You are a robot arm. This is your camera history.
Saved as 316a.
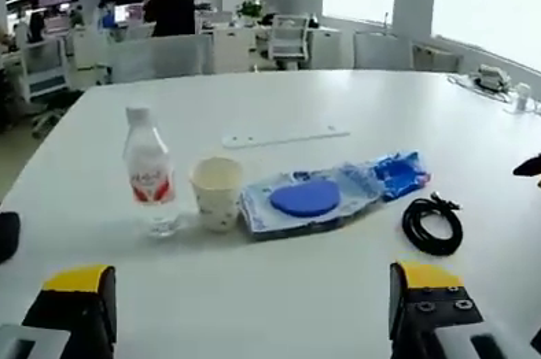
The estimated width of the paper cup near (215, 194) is 2.2 in.
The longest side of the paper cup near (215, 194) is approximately 3.8 in.
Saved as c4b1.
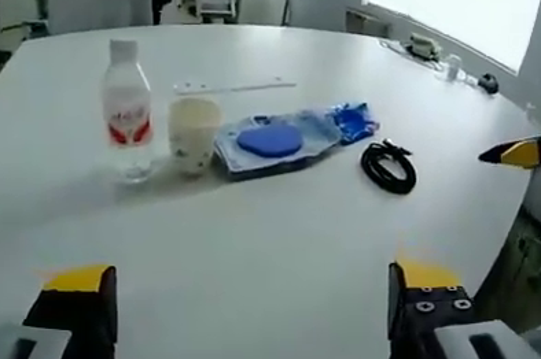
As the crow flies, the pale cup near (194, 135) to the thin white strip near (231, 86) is 12.3 in.
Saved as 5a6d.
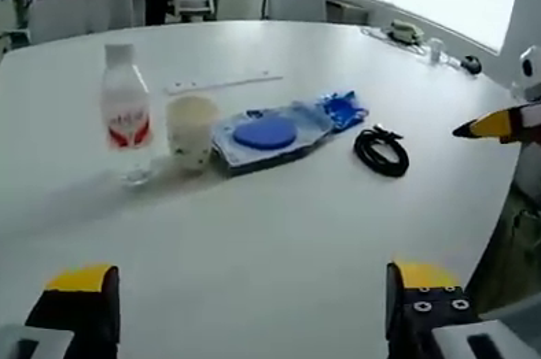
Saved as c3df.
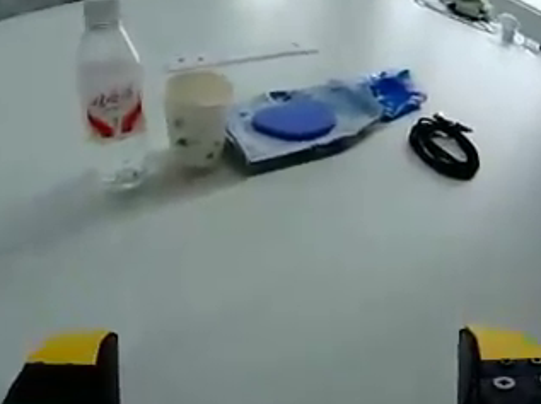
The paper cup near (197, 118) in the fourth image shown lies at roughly 12.2 in from the camera.
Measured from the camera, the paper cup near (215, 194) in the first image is 13.2 in away.
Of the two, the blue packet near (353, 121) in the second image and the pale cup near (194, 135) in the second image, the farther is the blue packet.
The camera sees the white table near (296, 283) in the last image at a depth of 10.7 in.
